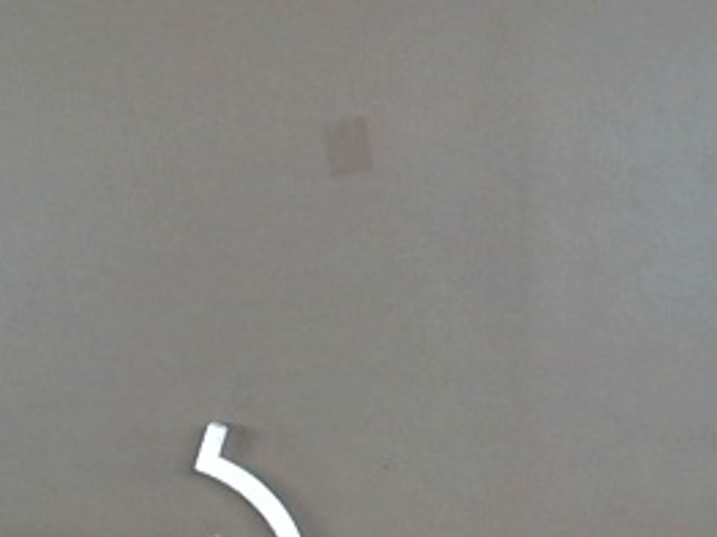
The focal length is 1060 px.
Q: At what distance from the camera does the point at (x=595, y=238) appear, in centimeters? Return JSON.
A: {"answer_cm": 58.3}
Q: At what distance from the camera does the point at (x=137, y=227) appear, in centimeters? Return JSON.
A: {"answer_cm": 58.7}
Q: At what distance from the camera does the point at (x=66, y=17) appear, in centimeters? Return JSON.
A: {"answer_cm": 59.6}
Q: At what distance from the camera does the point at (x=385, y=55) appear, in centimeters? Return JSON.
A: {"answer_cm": 59.2}
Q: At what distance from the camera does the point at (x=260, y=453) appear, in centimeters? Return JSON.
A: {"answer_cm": 57.6}
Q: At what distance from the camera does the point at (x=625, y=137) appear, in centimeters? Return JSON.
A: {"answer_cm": 58.7}
